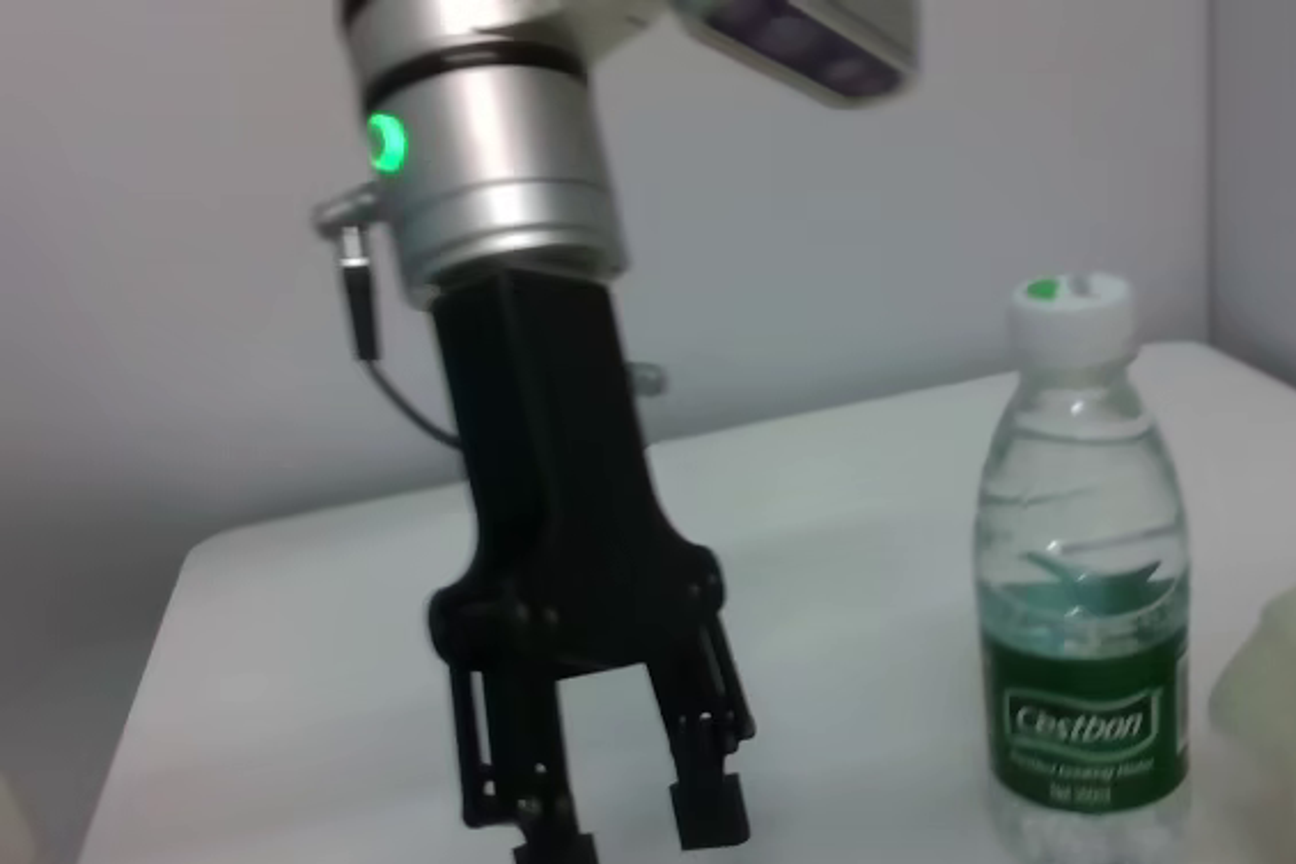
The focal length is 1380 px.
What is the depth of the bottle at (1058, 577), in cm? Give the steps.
Physical size ≈ 5.7 cm
Edge pixels: (978, 577), (1189, 577)
Apparent size = 1189 − 978 = 211 px
Distance from the camera = focal length × physical size / apparent size = 1380 × 5.7 / 211 = 37.3 cm
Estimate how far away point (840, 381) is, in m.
0.839
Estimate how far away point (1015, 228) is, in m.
0.816
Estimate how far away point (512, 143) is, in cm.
32.7
